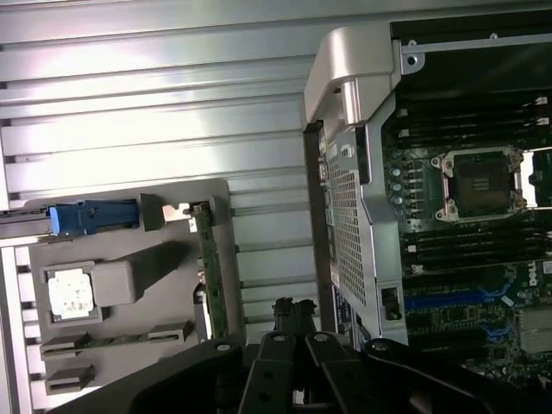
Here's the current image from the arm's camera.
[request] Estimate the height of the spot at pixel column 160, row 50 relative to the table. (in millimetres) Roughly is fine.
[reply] about 0 mm
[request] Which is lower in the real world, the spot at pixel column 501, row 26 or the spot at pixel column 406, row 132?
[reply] the spot at pixel column 406, row 132
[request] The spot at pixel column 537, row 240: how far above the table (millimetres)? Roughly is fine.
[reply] about 16 mm
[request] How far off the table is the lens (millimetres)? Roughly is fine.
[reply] about 367 mm
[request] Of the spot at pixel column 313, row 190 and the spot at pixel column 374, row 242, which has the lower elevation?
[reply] the spot at pixel column 313, row 190
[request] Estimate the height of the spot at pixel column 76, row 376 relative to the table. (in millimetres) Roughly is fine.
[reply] about 29 mm
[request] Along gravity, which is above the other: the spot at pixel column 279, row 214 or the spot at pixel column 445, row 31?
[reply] the spot at pixel column 445, row 31
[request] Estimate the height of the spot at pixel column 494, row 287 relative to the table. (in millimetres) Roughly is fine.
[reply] about 15 mm
